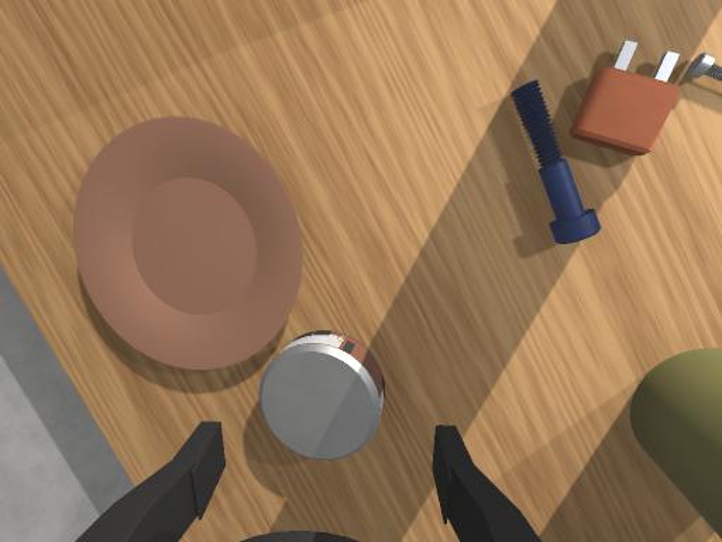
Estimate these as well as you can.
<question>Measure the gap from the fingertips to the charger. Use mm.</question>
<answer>232 millimeters</answer>
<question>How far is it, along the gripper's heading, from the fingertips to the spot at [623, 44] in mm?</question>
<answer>100 millimeters</answer>
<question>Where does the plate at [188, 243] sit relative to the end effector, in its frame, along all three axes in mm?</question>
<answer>left 116 millimeters, up 57 millimeters and forward 140 millimeters</answer>
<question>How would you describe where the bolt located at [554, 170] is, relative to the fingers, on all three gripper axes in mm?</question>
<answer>right 123 millimeters, up 112 millimeters and forward 88 millimeters</answer>
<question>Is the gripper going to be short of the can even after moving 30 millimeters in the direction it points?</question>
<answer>yes</answer>
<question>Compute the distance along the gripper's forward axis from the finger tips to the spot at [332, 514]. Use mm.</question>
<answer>100 millimeters</answer>
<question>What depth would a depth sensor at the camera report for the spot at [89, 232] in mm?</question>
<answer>281 millimeters</answer>
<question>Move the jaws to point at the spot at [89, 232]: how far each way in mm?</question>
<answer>left 192 millimeters and up 65 millimeters</answer>
